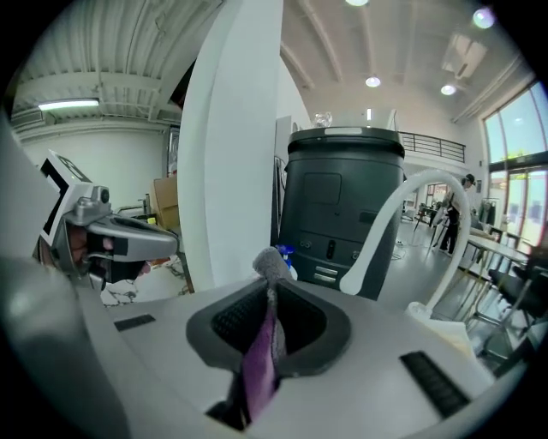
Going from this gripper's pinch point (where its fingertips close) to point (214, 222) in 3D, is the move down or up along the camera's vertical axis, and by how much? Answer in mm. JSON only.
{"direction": "up", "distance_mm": 41}

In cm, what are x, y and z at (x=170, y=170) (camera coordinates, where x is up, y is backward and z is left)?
(65.7, -146.3, 146.0)

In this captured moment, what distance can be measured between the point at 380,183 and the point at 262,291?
20.58 inches

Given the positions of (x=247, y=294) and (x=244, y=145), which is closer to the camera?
(x=247, y=294)

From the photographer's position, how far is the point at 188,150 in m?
0.27

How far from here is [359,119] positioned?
386.2 centimetres

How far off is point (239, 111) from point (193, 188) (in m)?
0.22

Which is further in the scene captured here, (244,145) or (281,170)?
(281,170)

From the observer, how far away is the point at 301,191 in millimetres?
543

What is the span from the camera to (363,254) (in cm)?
13.7

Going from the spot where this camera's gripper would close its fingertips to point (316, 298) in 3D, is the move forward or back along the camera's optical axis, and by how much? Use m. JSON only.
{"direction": "back", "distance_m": 0.040}

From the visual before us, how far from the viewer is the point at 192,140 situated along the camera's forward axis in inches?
10.13

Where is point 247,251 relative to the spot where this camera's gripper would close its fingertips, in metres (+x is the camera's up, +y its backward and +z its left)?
(-0.052, -0.272, 0.077)

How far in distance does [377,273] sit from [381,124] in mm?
6263

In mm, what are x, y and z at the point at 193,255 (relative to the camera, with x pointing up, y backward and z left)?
(-122, -356, 256)

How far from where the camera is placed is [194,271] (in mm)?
376

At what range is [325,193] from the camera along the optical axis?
48.8 cm

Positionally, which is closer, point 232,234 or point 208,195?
point 208,195

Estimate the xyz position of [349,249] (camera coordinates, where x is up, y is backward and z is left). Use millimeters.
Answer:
(-130, -470, -302)

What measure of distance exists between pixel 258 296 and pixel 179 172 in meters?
0.42

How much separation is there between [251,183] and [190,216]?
0.620ft

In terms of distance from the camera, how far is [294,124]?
1.74m

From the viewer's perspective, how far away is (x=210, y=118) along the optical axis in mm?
211

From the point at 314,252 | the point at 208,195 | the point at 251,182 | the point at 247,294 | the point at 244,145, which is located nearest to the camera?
the point at 247,294

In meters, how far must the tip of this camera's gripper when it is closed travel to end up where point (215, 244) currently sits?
0.22

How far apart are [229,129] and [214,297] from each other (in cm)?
31.8

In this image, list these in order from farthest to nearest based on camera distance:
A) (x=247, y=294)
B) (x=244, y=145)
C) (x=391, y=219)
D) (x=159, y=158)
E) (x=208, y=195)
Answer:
(x=159, y=158)
(x=391, y=219)
(x=244, y=145)
(x=208, y=195)
(x=247, y=294)
